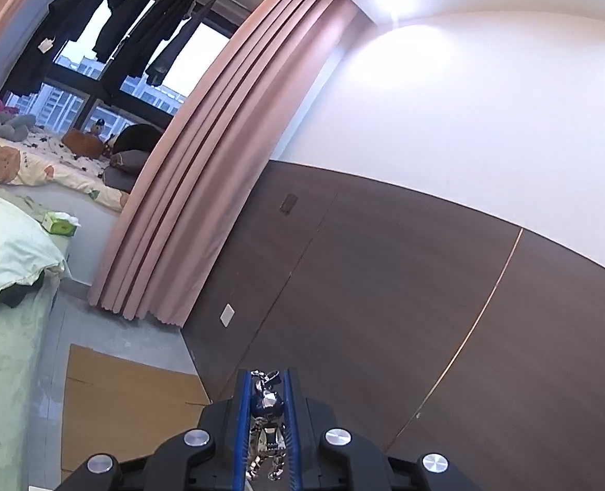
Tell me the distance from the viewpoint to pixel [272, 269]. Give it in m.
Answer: about 1.42 meters
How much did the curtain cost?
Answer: I can't tell from the photo.
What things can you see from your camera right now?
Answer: I can see a shiny silver object between my gripper's fingers, a pink curtain, hanging dark clothes, a window, a bed, a flat piece of cardboard and a dark panelled wall.
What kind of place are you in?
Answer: I'm in what looks like a bedroom, with a bed beside a grey floor and a cushioned window ledge.
